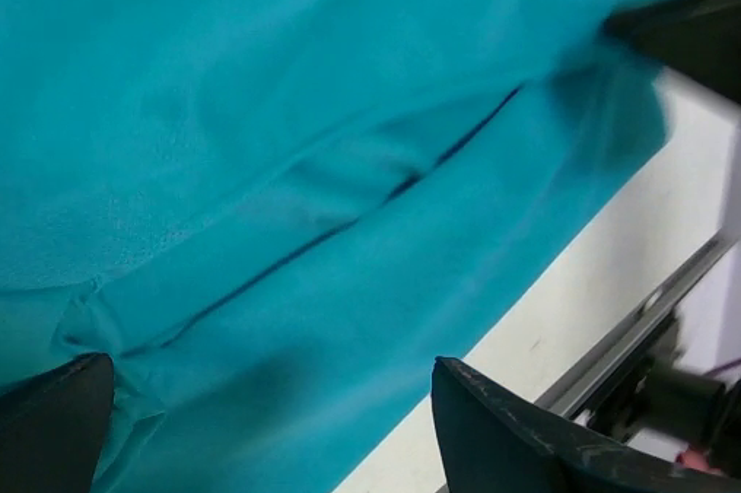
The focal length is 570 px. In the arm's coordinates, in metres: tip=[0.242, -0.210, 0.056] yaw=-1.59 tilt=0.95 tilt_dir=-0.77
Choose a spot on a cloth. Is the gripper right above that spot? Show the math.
Cloth: at (269, 178)
Spot straight below the gripper: (187, 336)
Error right in the picture ≈ 0.032 m
Error up in the picture ≈ 0.047 m
Picture right, in the arm's axes = (cos(yaw), sin(yaw)) = (cos(-1.59), sin(-1.59)) = (-0.019, -1.000)
Picture up, in the arm's axes = (-sin(yaw), cos(yaw)) = (1.000, -0.019)
Move = error right × picture right + error up × picture up = 0.032 × (-0.019, -1.000) + 0.047 × (1.000, -0.019) = (0.046, -0.033) m
Target = tip + move = (0.242, -0.210) + (0.046, -0.033) = (0.288, -0.243) m
Distance to move = √(0.046² + (-0.033)²) = 0.057 m
Lined up (within 0.02 m)? 0.057 ≥ 0.02, so no
